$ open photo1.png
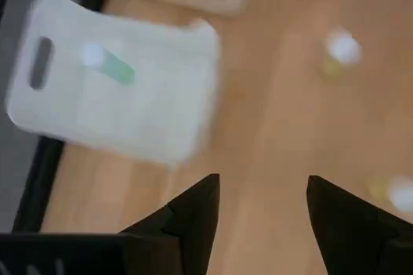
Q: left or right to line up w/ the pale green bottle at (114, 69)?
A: left
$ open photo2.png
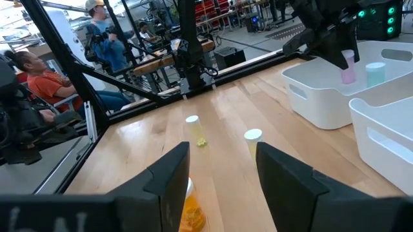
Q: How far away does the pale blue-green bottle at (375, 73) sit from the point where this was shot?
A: 341 mm
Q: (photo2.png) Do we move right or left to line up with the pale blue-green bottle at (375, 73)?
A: right
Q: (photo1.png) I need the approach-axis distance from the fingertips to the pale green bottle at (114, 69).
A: 197 mm
